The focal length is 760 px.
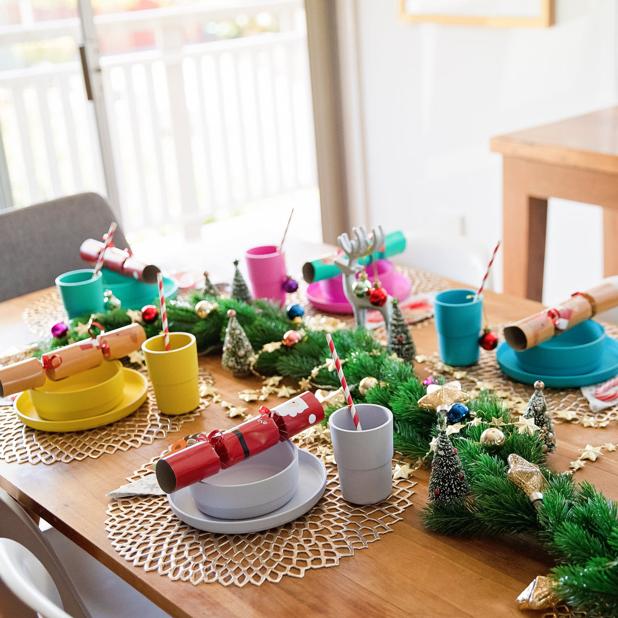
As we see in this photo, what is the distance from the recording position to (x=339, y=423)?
865 millimetres

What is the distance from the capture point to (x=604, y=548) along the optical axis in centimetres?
68

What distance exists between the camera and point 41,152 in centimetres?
412

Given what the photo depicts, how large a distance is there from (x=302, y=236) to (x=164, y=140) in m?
1.36

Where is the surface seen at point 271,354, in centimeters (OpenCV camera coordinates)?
(-6, 7, 124)

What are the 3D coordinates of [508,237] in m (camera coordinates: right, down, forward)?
(0.61, -0.22, 2.32)

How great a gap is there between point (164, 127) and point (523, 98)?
2770 millimetres

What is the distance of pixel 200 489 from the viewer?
843 millimetres

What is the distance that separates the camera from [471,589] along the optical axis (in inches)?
28.4

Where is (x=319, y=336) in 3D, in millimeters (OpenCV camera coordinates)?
(17, 44, 1245)

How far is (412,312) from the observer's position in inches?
56.7

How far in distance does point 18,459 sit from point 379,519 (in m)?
0.52

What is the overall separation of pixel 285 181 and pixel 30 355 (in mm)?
3834

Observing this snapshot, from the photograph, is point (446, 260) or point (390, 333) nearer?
point (390, 333)

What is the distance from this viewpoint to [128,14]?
432 cm

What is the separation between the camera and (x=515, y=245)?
7.57ft

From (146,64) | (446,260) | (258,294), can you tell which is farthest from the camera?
(146,64)

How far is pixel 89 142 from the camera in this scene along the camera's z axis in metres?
4.34

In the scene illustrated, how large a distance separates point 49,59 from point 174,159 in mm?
958

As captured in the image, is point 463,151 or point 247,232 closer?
point 247,232

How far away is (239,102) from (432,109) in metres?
1.88

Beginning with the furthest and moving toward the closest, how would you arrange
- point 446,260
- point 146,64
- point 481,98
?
point 146,64 > point 481,98 > point 446,260
